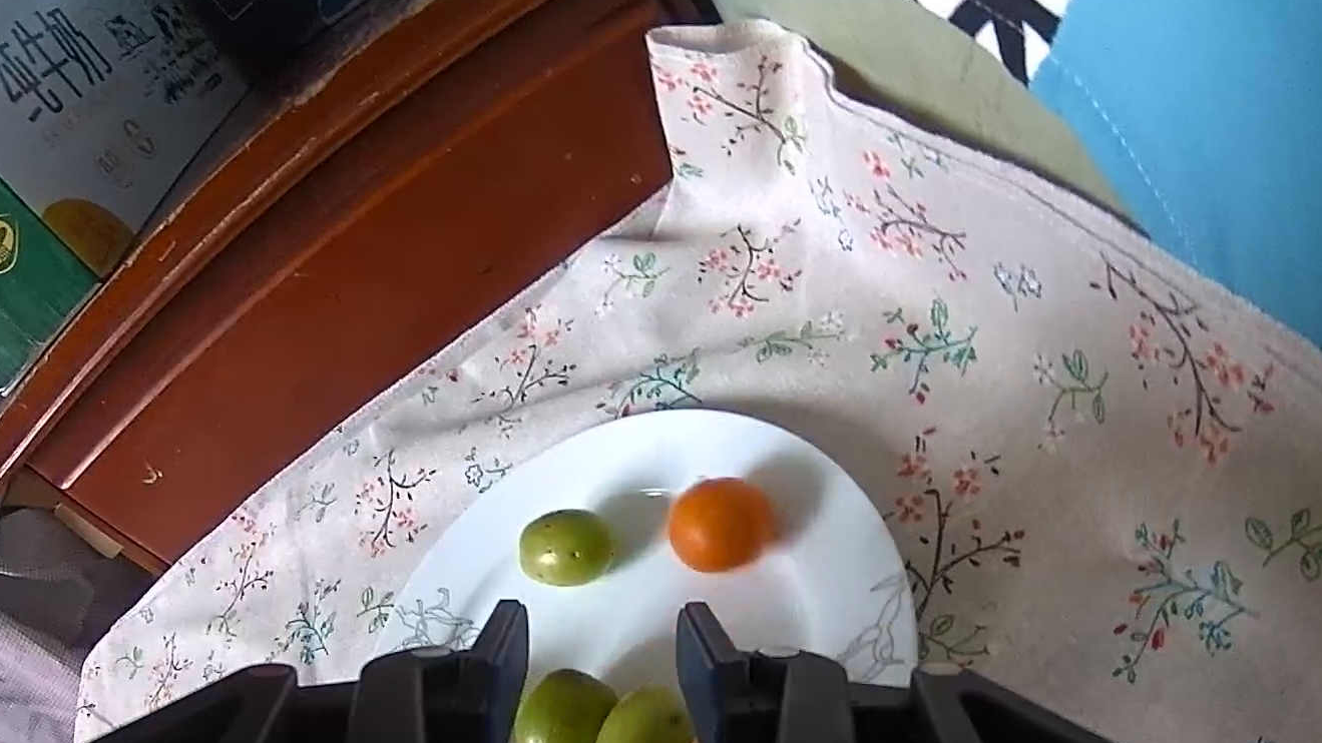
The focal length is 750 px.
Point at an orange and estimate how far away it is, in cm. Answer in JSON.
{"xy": [719, 523], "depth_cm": 23.0}
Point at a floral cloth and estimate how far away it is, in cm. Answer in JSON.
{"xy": [1143, 505], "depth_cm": 16.4}
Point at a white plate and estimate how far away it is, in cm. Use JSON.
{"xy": [831, 591], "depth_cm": 21.2}
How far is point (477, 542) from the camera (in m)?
0.301
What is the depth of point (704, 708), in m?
0.103
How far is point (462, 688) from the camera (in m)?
0.100
